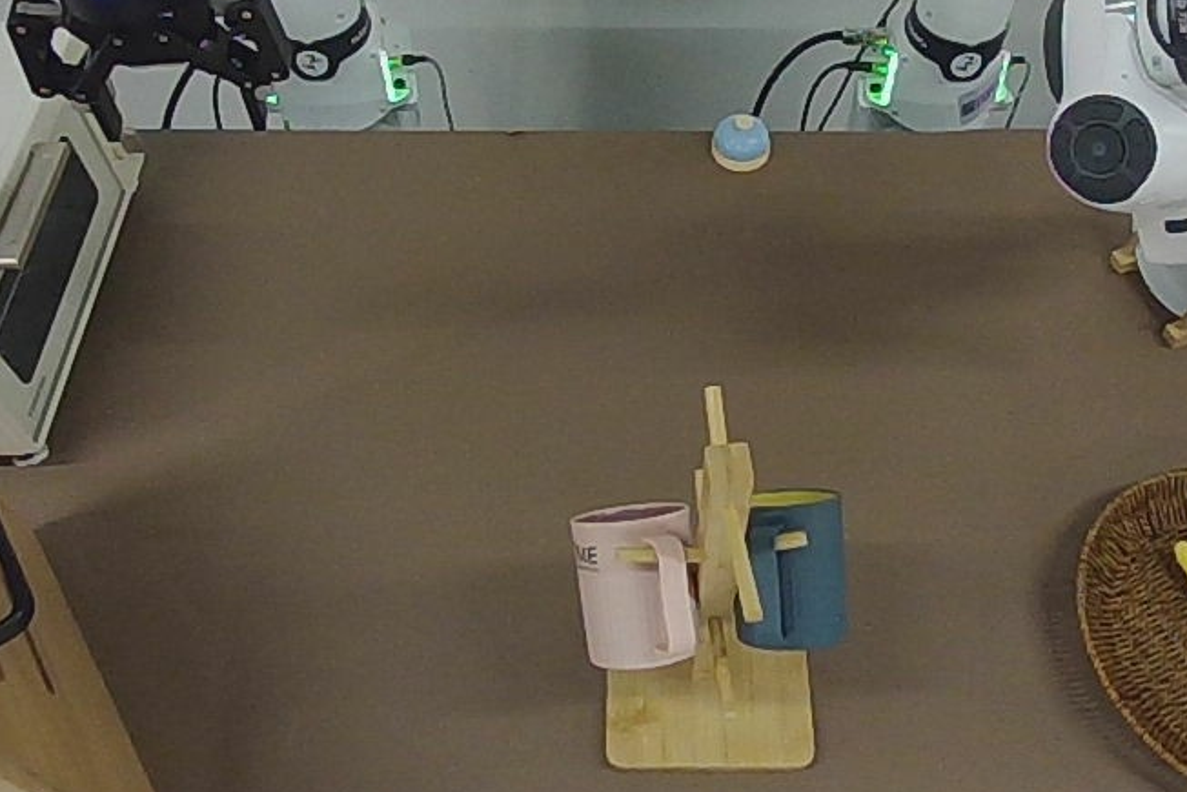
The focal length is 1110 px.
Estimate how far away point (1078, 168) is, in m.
0.739
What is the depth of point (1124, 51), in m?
0.728
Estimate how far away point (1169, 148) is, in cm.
71.6
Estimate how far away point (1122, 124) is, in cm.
71.2
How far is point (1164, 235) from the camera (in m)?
0.846
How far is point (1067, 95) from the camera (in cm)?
74.5
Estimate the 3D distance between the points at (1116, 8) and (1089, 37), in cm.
2.4
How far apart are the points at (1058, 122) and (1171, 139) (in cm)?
7.0
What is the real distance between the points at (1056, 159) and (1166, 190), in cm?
7.3
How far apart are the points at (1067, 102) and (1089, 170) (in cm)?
4.7
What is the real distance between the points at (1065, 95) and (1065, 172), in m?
0.051
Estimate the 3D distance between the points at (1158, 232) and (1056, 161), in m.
0.156
